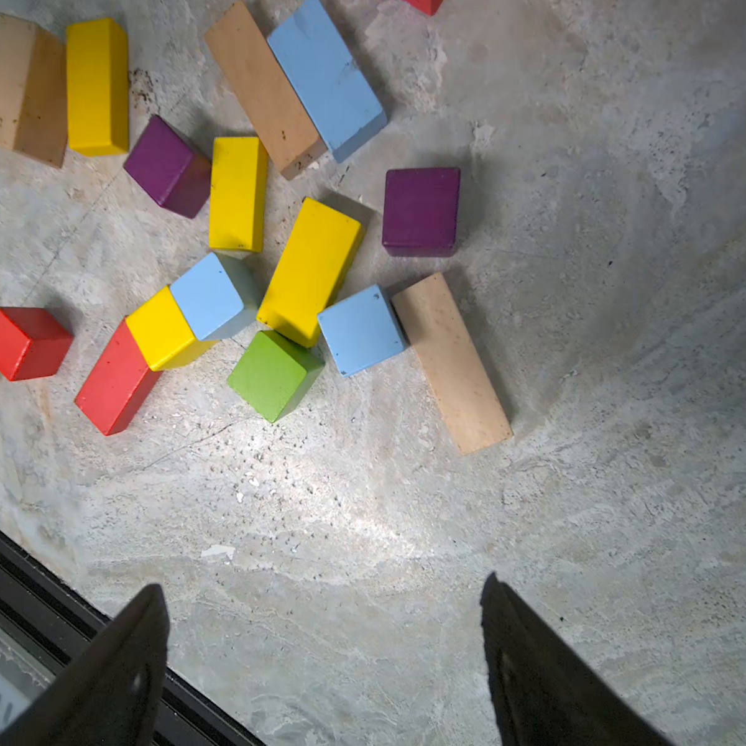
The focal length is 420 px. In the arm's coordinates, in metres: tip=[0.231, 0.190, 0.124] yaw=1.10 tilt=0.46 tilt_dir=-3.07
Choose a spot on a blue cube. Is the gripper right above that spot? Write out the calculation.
Blue cube: at (360, 327)
Going straight down, the gripper lands at: (378, 457)
Offset right in the image: about -0.005 m
Offset up in the image: about 0.061 m
Image right, in the arm's axes = (cos(yaw), sin(yaw)) = (cos(1.10), sin(1.10)) = (0.454, 0.891)
Image up, in the arm's axes = (-sin(yaw), cos(yaw)) = (-0.891, 0.454)
Move = offset right * image right + offset up * image up = -0.005 * (0.454, 0.891) + 0.061 * (-0.891, 0.454) = (-0.057, 0.023) m
Target = tip + move = (0.231, 0.190) + (-0.057, 0.023) = (0.174, 0.213) m
Length of the move = sqrt((-0.057)^2 + 0.023^2) = 0.061 m
Lined up (within 0.02 m)? 0.061 >= 0.02, so no
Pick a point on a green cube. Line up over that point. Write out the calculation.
Green cube: at (277, 368)
Going straight down, the gripper lands at: (378, 457)
Offset right in the image: about -0.043 m
Offset up in the image: about 0.043 m
Image right, in the arm's axes = (cos(yaw), sin(yaw)) = (cos(1.10), sin(1.10)) = (0.454, 0.891)
Image up, in the arm's axes = (-sin(yaw), cos(yaw)) = (-0.891, 0.454)
Move = offset right * image right + offset up * image up = -0.043 * (0.454, 0.891) + 0.043 * (-0.891, 0.454) = (-0.058, -0.019) m
Target = tip + move = (0.231, 0.190) + (-0.058, -0.019) = (0.173, 0.171) m
Length of the move = sqrt((-0.058)^2 + (-0.019)^2) = 0.061 m
Lined up to begin with (within 0.02 m)? 0.061 >= 0.02, so no
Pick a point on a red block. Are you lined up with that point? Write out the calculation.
Red block: at (25, 345)
Going straight down, the gripper lands at: (378, 457)
Offset right in the image: about -0.192 m
Offset up in the image: about 0.051 m
Image right, in the arm's axes = (cos(yaw), sin(yaw)) = (cos(1.10), sin(1.10)) = (0.454, 0.891)
Image up, in the arm's axes = (-sin(yaw), cos(yaw)) = (-0.891, 0.454)
Move = offset right * image right + offset up * image up = -0.192 * (0.454, 0.891) + 0.051 * (-0.891, 0.454) = (-0.133, -0.148) m
Target = tip + move = (0.231, 0.190) + (-0.133, -0.148) = (0.098, 0.042) m
Length of the move = sqrt((-0.133)^2 + (-0.148)^2) = 0.199 m
Lined up (within 0.02 m)? 0.199 >= 0.02, so no
